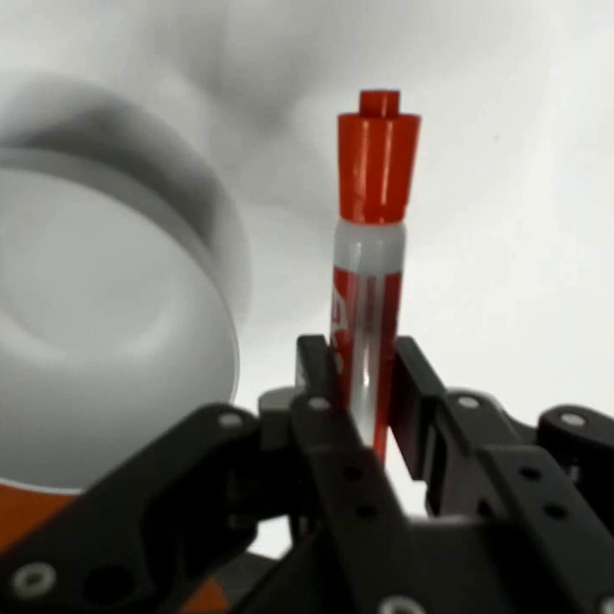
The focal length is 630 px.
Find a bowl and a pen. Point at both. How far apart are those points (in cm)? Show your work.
Bowl: pixel (31, 333), depth ≈ 32.8 cm
Pen: pixel (372, 257), depth ≈ 14.1 cm
Offset in the image plane ≈ 14.1 cm
Depth offset = 32.8 − 14.1 = 18.7 cm
Straight-line distance = √(offset in the image plane² + depth offset²) = √(14.1² + 18.7²) = 23.4 cm
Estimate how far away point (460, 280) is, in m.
0.311
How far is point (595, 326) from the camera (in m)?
0.324
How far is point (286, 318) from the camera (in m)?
0.329
